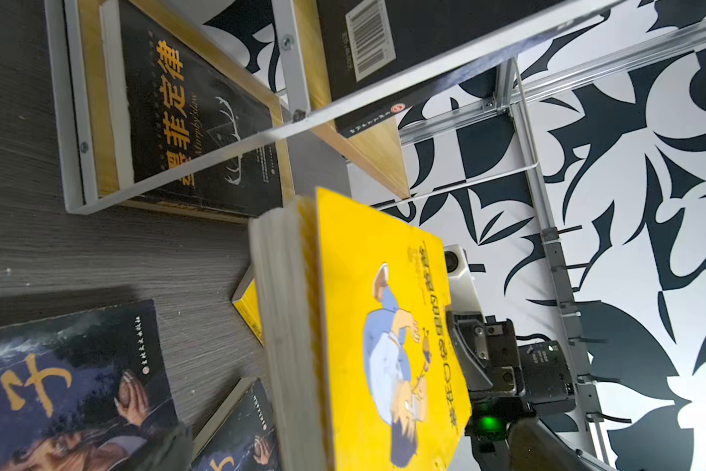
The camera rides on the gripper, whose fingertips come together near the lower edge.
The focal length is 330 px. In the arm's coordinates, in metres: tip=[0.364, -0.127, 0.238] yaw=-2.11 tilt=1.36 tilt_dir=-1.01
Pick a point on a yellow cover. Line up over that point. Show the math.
Yellow cover: at (400, 407)
Going straight down, the gripper lands at: (320, 445)
Offset right in the picture ≈ 0.046 m
Offset up in the picture ≈ 0.016 m
Picture right, in the arm's axes = (cos(yaw), sin(yaw)) = (cos(-2.11), sin(-2.11)) = (-0.513, -0.858)
Picture up, in the arm's axes = (-sin(yaw), cos(yaw)) = (0.858, -0.513)
Move = offset right × picture right + offset up × picture up = 0.046 × (-0.513, -0.858) + 0.016 × (0.858, -0.513) = (-0.010, -0.048) m
Goal = tip + move = (0.364, -0.127) + (-0.010, -0.048) = (0.354, -0.175) m
Distance to move = √((-0.010)² + (-0.048)²) = 0.049 m
Already lined up (within 0.02 m)? 0.049 ≥ 0.02, so no
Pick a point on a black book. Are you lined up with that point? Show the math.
Black book: at (181, 110)
Going straight down, the gripper lands at: (320, 445)
Offset right in the picture ≈ 0.006 m (measured in the arm's xy plane; from this camera angle, the point appears left of the landing spot)
Offset up in the picture ≈ 0.254 m
Picture right, in the arm's axes = (cos(yaw), sin(yaw)) = (cos(-2.11), sin(-2.11)) = (-0.513, -0.858)
Picture up, in the arm's axes = (-sin(yaw), cos(yaw)) = (0.858, -0.513)
Move = offset right × picture right + offset up × picture up = 0.006 × (-0.513, -0.858) + 0.254 × (0.858, -0.513) = (0.215, -0.135) m
Goal = tip + move = (0.364, -0.127) + (0.215, -0.135) = (0.579, -0.262) m
Distance to move = √(0.215² + (-0.135)²) = 0.254 m
Lined up (within 0.02 m)? 0.254 ≥ 0.02, so no
